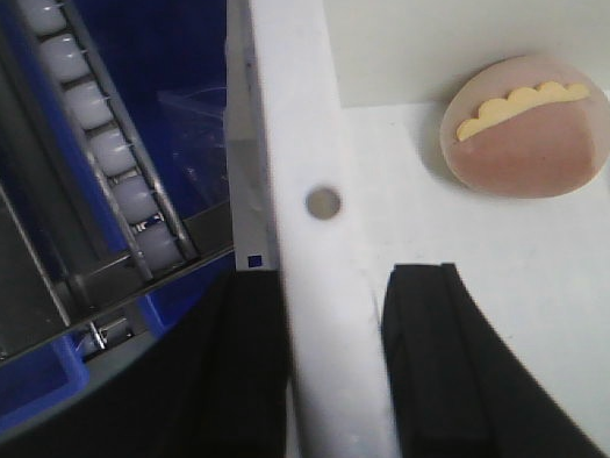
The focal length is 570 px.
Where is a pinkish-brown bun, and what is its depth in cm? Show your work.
Pixel: (547, 149)
Edges: (526, 56), (526, 197)
Size in the image = 197 - 56 = 141 px
Actual size ≈ 7.6 cm
Distance = focal length * actual size / size in the image = 570 * 7.6 / 141 = 30.7 cm
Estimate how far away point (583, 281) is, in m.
0.327
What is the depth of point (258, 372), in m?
0.081
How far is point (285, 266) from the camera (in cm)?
9.2
